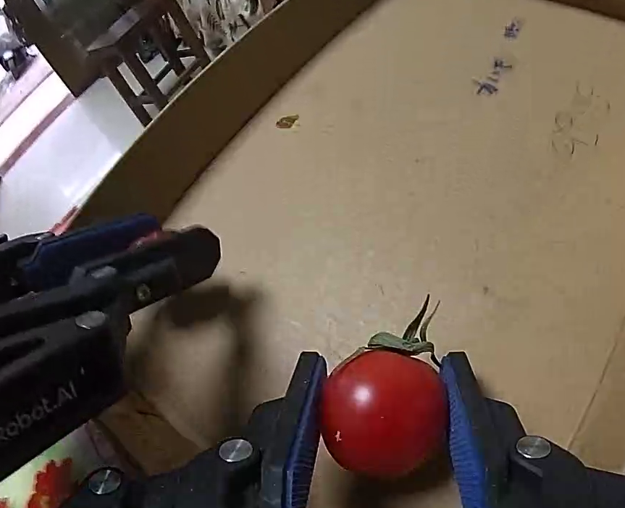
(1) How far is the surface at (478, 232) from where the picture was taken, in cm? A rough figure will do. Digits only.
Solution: 15
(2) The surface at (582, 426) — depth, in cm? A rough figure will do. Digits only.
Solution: 10
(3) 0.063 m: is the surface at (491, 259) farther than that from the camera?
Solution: Yes
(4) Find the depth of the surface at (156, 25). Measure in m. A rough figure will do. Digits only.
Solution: 1.71
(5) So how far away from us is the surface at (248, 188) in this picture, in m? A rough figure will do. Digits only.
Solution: 0.20
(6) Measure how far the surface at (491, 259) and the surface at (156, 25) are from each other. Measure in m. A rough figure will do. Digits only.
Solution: 2.01
